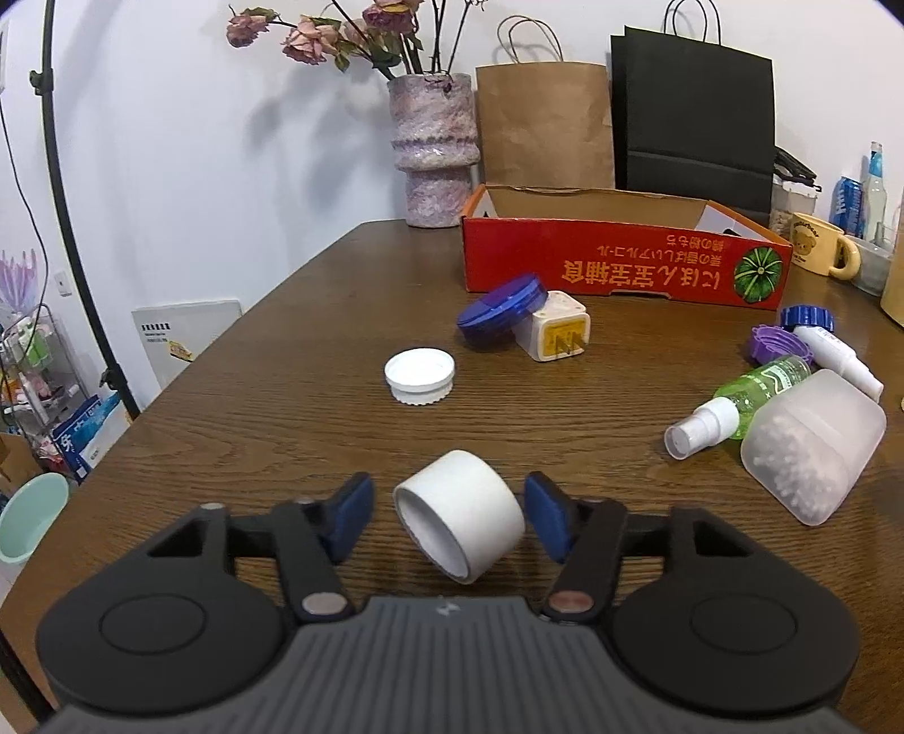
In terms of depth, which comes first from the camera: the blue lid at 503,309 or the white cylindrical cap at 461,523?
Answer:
the white cylindrical cap
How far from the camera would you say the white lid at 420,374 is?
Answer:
9.5 inches
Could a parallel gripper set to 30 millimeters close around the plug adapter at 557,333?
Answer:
no
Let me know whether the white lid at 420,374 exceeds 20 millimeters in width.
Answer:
yes
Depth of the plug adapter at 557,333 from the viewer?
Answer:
10.4 inches
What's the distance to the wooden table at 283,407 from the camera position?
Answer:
9.9 inches
